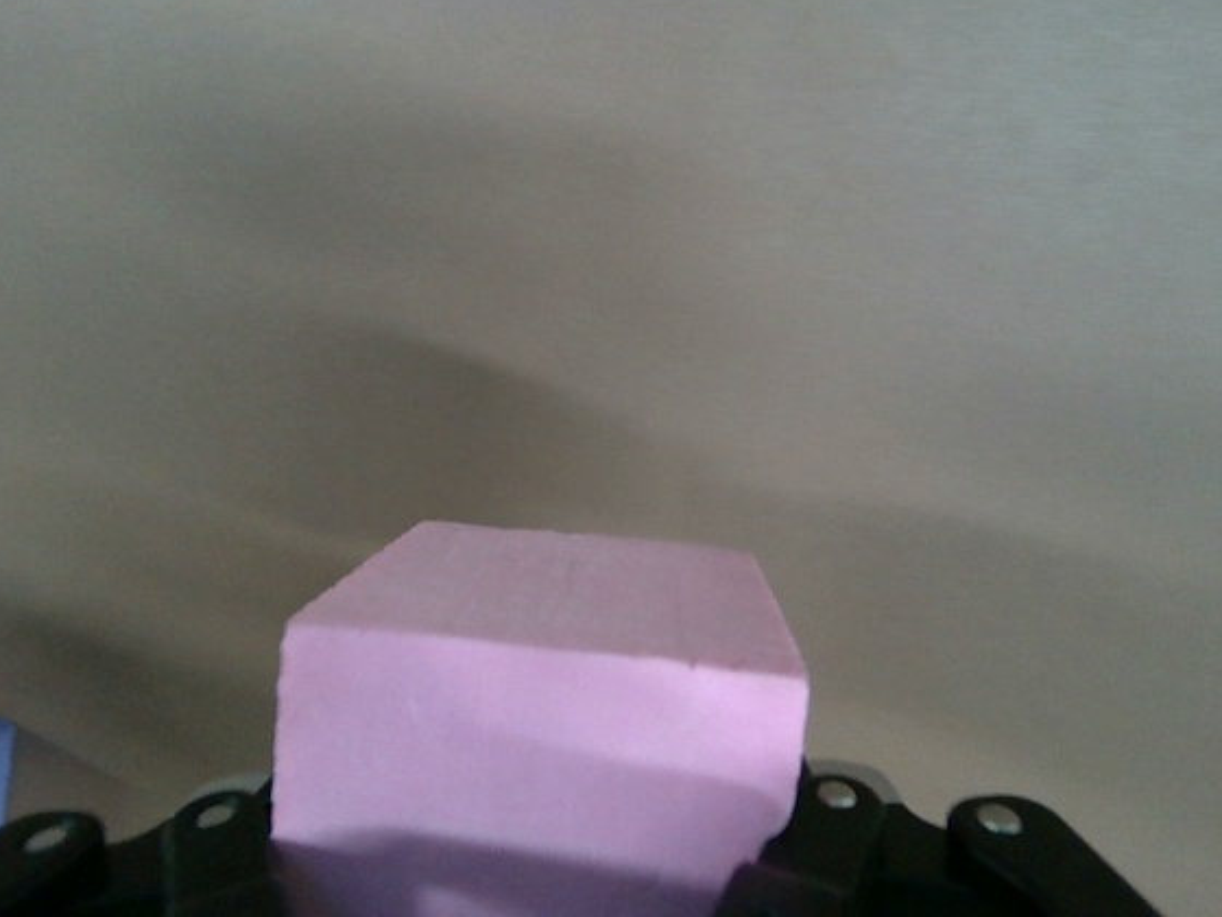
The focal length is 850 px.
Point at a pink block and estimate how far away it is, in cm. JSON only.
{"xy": [535, 721], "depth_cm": 10.3}
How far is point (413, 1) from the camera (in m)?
0.226
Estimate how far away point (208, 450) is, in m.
0.276
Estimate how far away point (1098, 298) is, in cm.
23.3
